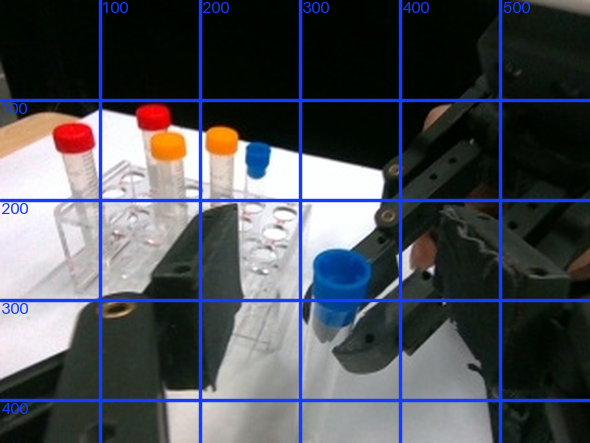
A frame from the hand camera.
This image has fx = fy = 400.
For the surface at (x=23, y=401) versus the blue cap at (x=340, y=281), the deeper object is the blue cap at (x=340, y=281).
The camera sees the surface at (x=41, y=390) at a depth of 6 centimeters.
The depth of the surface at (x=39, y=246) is 33 centimeters.
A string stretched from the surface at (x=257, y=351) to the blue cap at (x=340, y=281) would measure 17 centimeters.
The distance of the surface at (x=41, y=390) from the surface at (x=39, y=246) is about 32 centimeters.
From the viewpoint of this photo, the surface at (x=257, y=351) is 27 centimeters away.
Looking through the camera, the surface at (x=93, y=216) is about 26 centimeters away.
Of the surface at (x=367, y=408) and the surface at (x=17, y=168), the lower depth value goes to the surface at (x=367, y=408).
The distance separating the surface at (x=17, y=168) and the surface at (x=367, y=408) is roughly 42 centimeters.
